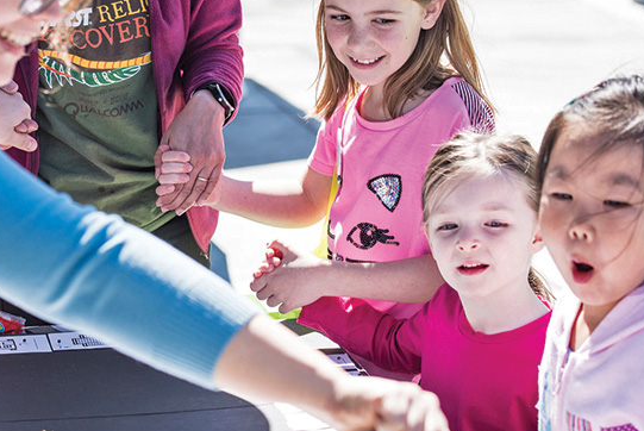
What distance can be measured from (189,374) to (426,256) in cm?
115

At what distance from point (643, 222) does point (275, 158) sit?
14.4 feet

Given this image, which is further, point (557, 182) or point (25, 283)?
point (557, 182)

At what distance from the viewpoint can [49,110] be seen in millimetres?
2541

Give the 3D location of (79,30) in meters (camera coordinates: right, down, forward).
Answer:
(-0.50, -0.38, 2.47)

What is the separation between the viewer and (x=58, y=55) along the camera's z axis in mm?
2483

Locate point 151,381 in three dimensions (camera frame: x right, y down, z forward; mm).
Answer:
(-309, 302, 2212)

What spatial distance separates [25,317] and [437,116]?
0.98 meters

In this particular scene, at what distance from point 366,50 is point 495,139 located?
0.44m

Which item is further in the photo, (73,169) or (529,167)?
(73,169)

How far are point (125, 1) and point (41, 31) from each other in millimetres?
1015

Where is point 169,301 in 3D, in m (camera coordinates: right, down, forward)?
(-0.16, 0.09, 1.24)

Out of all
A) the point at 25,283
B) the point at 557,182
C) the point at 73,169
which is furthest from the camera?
the point at 73,169

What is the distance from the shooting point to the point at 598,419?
175 cm

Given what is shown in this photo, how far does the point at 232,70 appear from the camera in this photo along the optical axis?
2.59 m

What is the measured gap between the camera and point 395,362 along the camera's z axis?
239 centimetres

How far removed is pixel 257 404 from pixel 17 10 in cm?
94

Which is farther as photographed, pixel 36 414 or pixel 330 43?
pixel 330 43

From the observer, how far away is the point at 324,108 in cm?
275

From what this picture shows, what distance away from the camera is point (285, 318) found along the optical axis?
2712 mm

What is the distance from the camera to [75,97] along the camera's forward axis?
99.1 inches

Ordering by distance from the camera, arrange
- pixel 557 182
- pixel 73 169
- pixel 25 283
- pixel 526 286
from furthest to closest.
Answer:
pixel 73 169
pixel 526 286
pixel 557 182
pixel 25 283

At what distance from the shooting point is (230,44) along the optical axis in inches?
105
